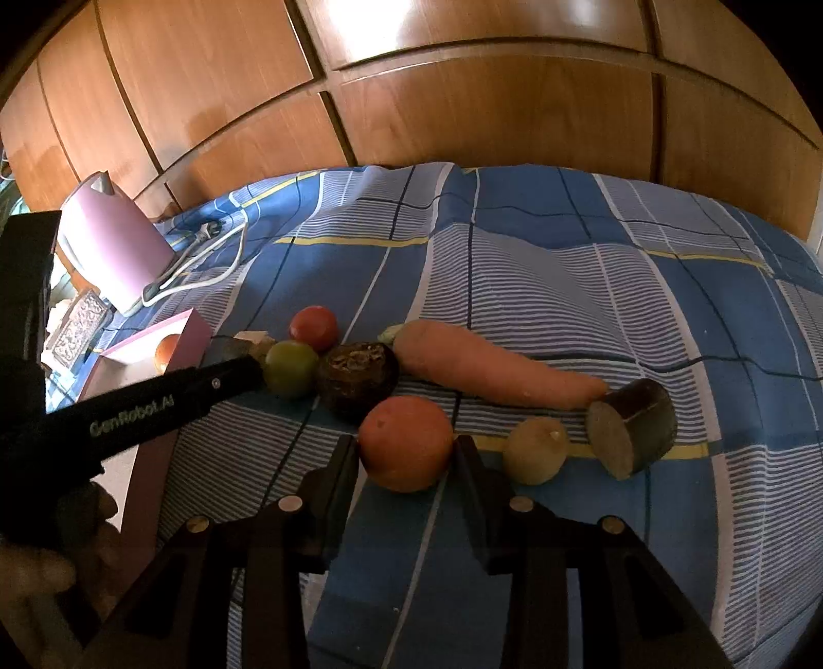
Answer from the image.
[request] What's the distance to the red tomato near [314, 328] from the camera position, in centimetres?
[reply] 17.8 centimetres.
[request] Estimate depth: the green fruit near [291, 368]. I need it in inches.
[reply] 6.2 inches.
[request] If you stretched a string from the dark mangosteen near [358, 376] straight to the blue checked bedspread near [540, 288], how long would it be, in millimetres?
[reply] 117 millimetres.
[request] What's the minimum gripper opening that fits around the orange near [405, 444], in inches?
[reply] 1.4 inches.
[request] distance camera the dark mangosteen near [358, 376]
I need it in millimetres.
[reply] 148 millimetres.
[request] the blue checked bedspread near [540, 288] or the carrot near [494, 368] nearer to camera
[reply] The carrot.
